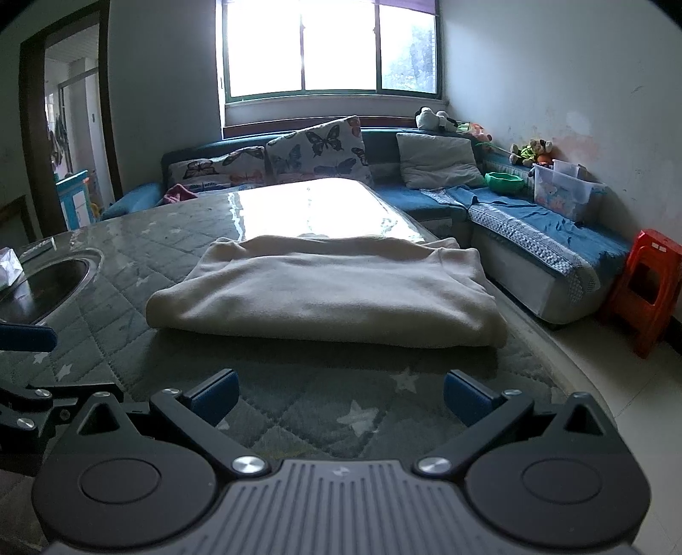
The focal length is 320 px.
Find the distance between the spot at column 429, row 413 and the camera.
Answer: 17.9 cm.
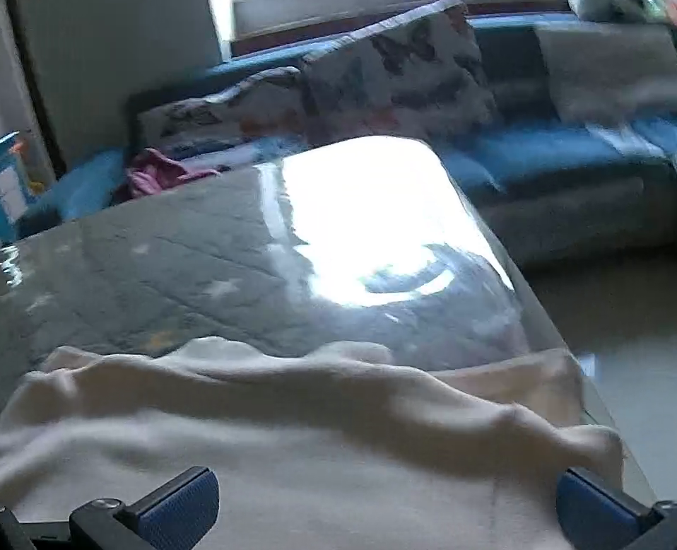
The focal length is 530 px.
Find the distance between the spot at column 608, row 39 and the camera.
Answer: 166.4 cm.
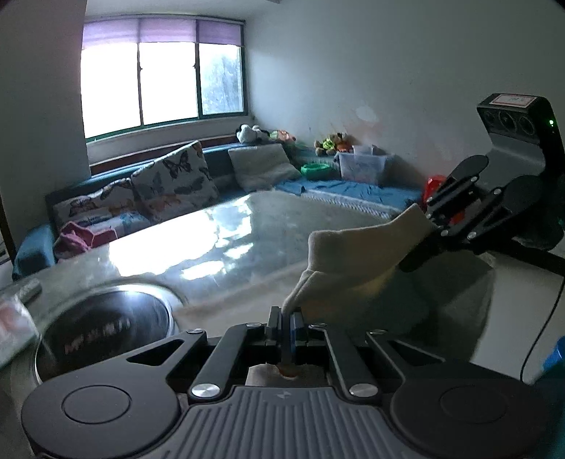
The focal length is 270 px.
Find the distance between the spot at column 155, row 320 and the camera.
Answer: 31.8 cm.
